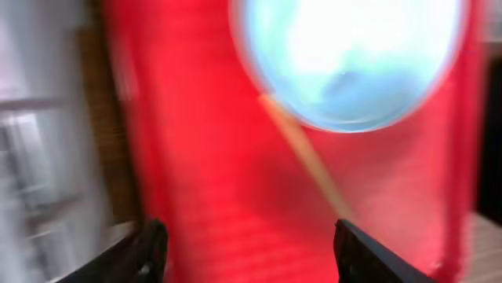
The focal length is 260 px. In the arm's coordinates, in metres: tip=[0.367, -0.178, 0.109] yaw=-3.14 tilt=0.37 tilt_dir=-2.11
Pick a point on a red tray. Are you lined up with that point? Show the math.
Red tray: pixel (230, 192)
Going straight down, the gripper lands at: (222, 163)
Error right in the picture: about 0.007 m
Error up in the picture: about -0.025 m
Picture right, in the arm's axes = (cos(yaw), sin(yaw)) = (cos(-3.14), sin(-3.14)) = (-1.000, -0.002)
Picture up, in the arm's axes = (-sin(yaw), cos(yaw)) = (0.002, -1.000)
Move = error right * picture right + error up * picture up = 0.007 * (-1.000, -0.002) + (-0.025) * (0.002, -1.000) = (-0.007, 0.025) m
New position = tip + move = (0.367, -0.178) + (-0.007, 0.025) = (0.360, -0.153) m
Distance to move = sqrt((-0.007)^2 + 0.025^2) = 0.026 m
Lined up (within 0.02 m)? 0.026 >= 0.02, so no
